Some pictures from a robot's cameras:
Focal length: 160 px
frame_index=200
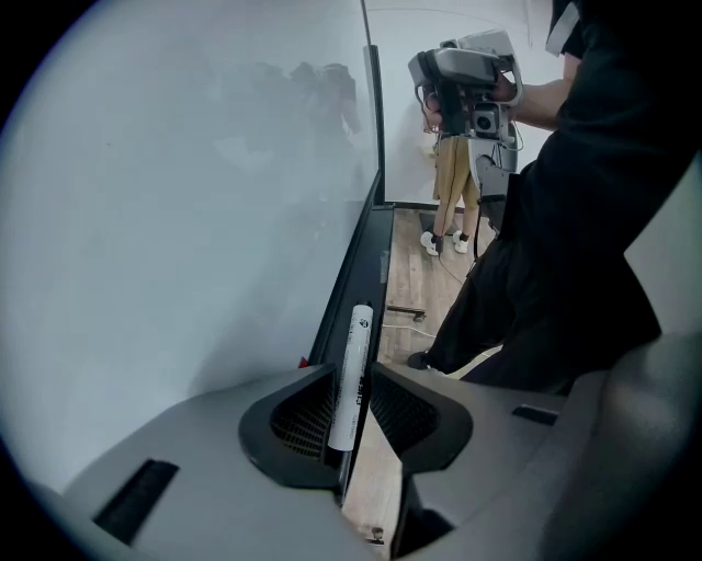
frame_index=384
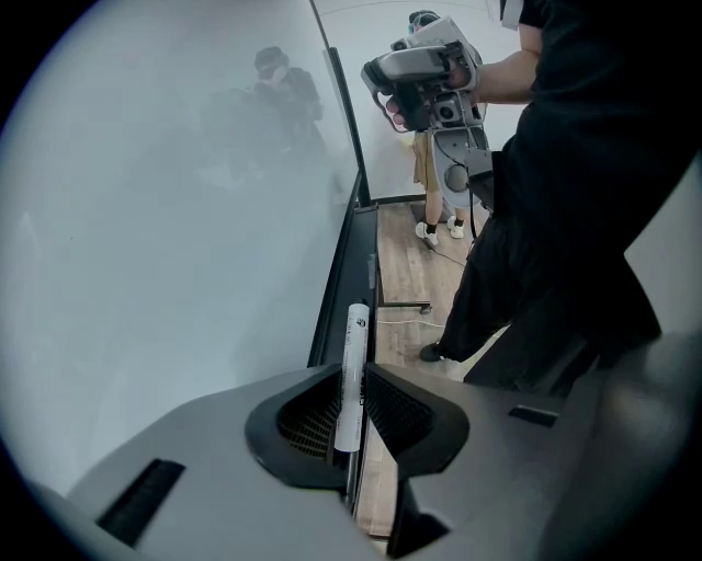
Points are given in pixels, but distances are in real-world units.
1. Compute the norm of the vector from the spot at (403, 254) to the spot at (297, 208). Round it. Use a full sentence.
A straight line from the spot at (403, 254) to the spot at (297, 208) would be 121 cm long.
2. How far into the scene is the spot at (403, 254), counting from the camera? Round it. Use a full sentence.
The camera depth at the spot at (403, 254) is 125 cm.
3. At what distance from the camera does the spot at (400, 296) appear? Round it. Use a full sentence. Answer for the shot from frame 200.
The z-distance from the camera to the spot at (400, 296) is 107 cm.
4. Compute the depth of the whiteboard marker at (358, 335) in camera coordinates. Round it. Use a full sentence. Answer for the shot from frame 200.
From where the picture was taken, the whiteboard marker at (358, 335) is about 11 cm away.
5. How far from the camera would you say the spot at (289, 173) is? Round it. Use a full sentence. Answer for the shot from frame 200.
The spot at (289, 173) appears at a camera distance of 8 cm.
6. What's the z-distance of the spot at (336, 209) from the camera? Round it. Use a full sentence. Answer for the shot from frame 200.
In camera coordinates, the spot at (336, 209) has a depth of 15 cm.
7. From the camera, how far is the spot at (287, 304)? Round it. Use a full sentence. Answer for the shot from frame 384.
The camera sees the spot at (287, 304) at a depth of 11 cm.
